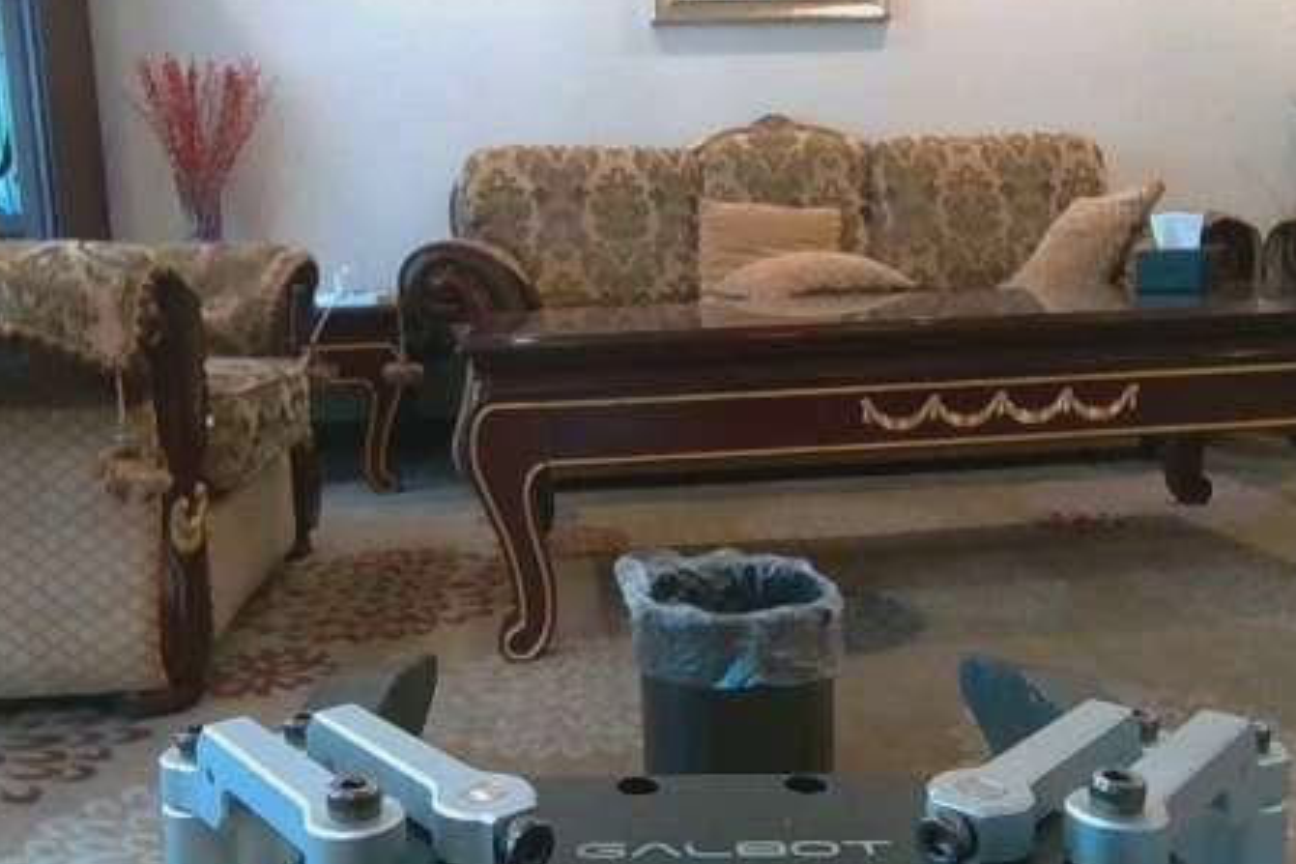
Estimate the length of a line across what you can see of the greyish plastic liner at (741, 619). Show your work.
True size ≈ 22.6 cm
Endpoints: (630, 619), (842, 619)
Size in pixels = 842 - 630 = 212 px
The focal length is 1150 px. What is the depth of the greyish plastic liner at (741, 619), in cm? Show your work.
Distance = focal length · true size / size in pixels = 1150 · 22.6 / 212 = 122.6 cm
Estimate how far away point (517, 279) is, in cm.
296.9
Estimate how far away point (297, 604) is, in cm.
215.2
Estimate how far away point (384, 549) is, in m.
2.541
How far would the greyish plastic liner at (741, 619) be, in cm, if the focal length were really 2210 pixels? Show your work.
Distance = focal length · true size / size in pixels = 2210 · 22.6 / 212 = 235.6 cm
